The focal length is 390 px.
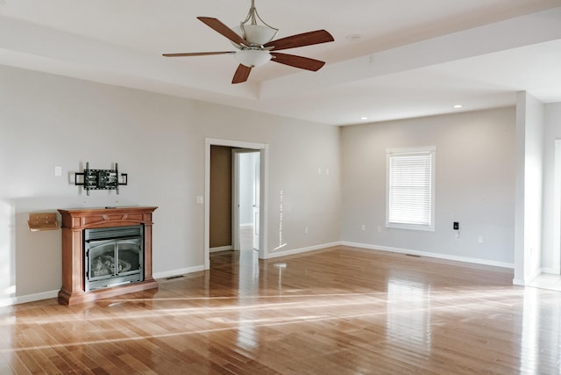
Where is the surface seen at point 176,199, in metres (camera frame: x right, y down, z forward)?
(-1.58, 0.19, 5.96)

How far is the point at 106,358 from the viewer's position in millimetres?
3119

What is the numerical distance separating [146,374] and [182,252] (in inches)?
127

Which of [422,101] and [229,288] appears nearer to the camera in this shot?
[229,288]

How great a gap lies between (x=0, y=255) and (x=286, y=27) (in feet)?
13.0

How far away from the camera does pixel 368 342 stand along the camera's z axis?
3453mm

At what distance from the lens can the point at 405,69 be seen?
4.55 meters

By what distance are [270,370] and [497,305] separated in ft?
10.0

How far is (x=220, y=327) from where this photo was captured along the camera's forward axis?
3.81 metres

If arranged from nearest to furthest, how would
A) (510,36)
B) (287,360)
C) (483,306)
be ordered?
(287,360) < (510,36) < (483,306)

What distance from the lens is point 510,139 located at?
6551 mm

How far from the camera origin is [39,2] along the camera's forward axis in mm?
3498

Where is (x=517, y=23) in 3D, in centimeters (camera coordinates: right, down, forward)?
(227, -157, 376)

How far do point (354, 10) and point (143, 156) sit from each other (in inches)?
137

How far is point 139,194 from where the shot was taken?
553cm

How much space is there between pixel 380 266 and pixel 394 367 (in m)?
3.73

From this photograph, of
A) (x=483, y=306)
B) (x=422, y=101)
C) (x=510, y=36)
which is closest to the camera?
(x=510, y=36)

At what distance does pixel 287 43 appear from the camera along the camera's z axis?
9.16ft

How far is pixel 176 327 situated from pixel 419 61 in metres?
3.84

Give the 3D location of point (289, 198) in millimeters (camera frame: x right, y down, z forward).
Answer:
(181, 207, 7742)

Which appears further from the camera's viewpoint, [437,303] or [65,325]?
[437,303]

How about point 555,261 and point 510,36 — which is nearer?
point 510,36

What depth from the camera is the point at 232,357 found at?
124 inches
